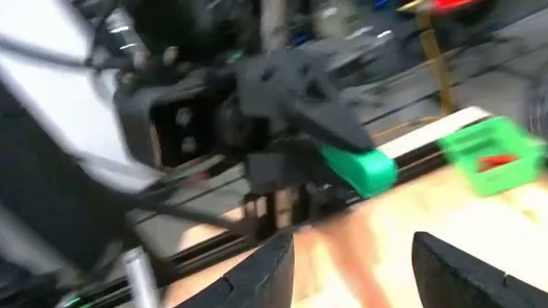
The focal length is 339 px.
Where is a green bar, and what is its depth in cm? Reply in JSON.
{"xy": [358, 169], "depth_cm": 15.5}
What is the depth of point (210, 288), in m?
0.070
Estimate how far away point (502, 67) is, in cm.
293.5
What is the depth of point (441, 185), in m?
0.622
